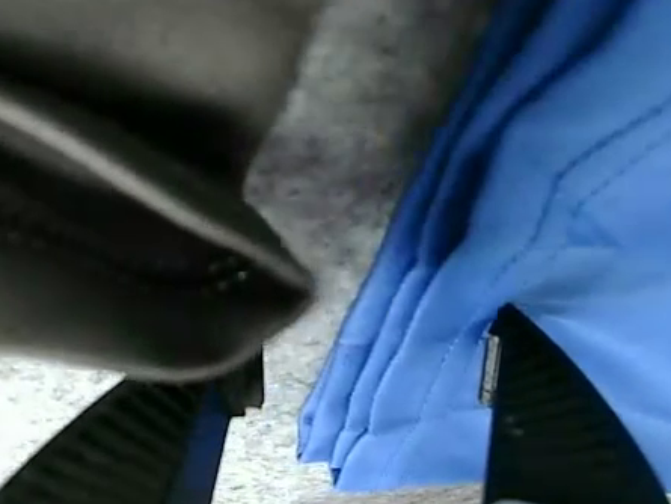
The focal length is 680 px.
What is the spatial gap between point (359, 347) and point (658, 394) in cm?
6.2

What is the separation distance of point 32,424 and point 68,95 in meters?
0.11

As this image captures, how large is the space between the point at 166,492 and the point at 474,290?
58 mm

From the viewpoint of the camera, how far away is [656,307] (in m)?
0.12

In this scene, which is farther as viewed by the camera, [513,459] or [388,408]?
[388,408]

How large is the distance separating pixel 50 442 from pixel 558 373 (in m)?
0.07

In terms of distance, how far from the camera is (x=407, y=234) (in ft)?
0.36

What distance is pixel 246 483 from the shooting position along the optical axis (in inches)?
8.17

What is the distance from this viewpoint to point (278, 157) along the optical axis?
0.10 meters

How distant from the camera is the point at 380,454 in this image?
0.551 feet

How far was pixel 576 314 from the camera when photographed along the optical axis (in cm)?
12.4

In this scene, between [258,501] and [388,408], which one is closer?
[388,408]

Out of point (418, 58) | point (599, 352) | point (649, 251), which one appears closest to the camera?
point (418, 58)

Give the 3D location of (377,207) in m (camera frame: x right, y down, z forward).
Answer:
(0.007, -0.007, 0.107)

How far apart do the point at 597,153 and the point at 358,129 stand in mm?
32

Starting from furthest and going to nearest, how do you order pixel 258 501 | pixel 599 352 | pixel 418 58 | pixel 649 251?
pixel 258 501
pixel 599 352
pixel 649 251
pixel 418 58

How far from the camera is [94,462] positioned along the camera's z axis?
90 millimetres

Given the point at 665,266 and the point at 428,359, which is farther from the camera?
the point at 428,359

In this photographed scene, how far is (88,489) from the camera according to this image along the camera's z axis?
0.281 feet

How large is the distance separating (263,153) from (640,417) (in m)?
0.11

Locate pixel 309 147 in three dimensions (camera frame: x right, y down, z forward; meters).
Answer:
(-0.004, -0.015, 0.095)

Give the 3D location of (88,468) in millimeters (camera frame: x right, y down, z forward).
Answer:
(-32, 28, 89)

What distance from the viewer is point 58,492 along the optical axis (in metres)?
0.08
